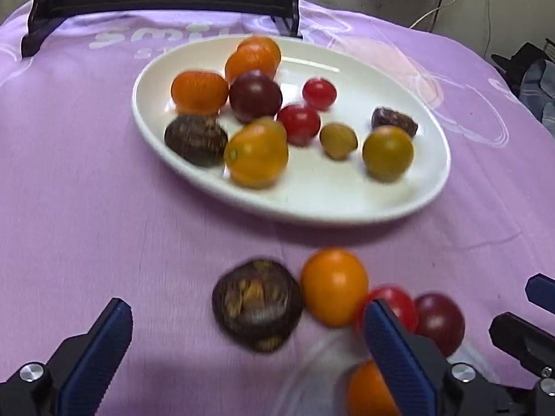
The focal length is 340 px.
**Question:** To set a block down between the dark plum and the dark brown fruit @ (x=257, y=303) in the image, which side of the dark brown fruit @ (x=257, y=303) should it go on, left or right?
[A] right
[B] left
**Answer:** [A]

**Question:** Sharing only one half of the picture, right or left, which half would mostly show the dark plum?
[A] right
[B] left
**Answer:** [A]

